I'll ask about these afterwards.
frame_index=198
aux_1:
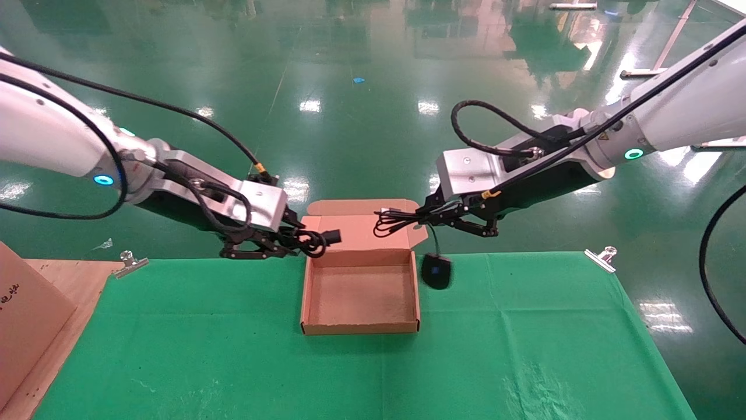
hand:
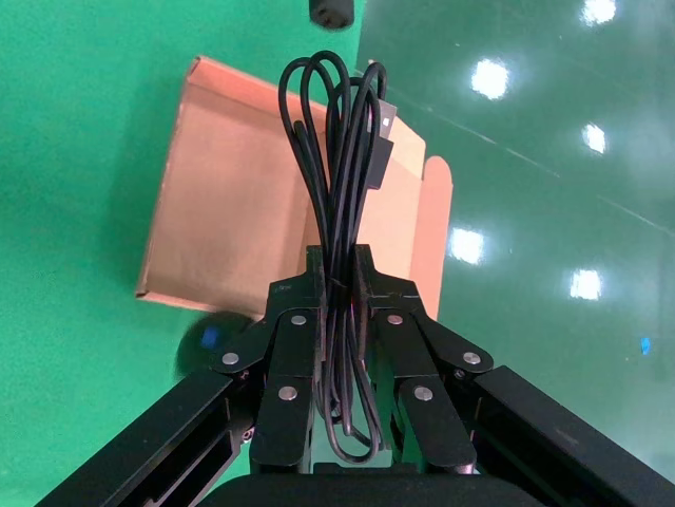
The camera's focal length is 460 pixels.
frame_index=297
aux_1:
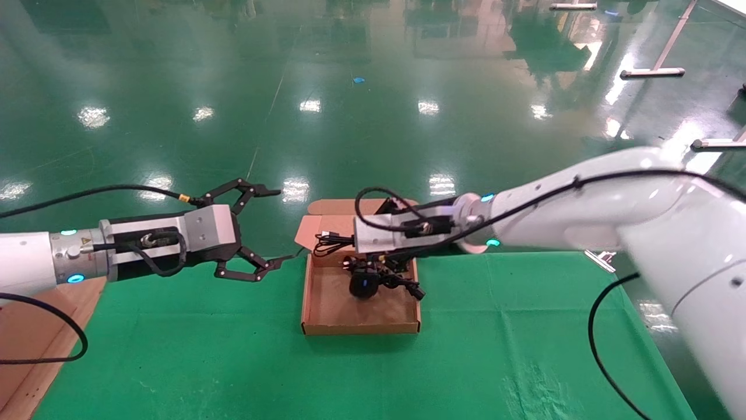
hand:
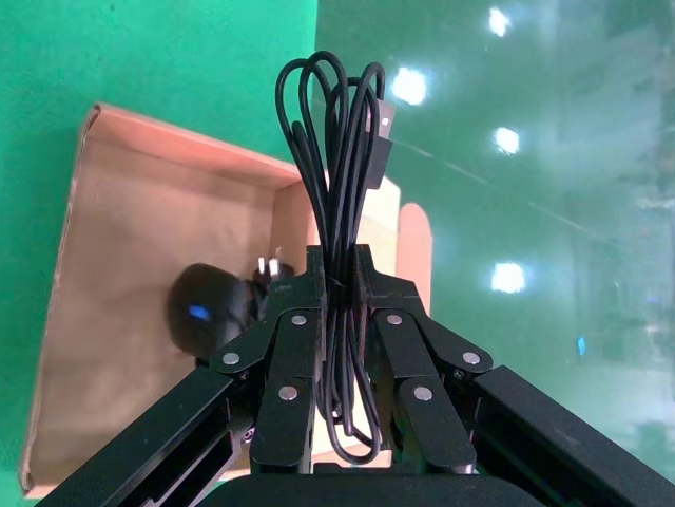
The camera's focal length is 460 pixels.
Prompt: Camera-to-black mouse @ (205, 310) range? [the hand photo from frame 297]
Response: 32.0 centimetres.

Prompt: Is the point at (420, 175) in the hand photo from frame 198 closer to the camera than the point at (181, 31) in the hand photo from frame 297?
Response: No.

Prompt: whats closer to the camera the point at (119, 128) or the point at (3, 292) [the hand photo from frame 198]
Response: The point at (3, 292).

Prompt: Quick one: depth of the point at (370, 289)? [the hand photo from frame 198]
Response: 13.0 centimetres.

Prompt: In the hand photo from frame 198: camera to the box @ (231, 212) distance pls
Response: 44.6 centimetres.

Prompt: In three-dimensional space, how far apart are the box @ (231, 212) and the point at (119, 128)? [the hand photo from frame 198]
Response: 12.4 centimetres.

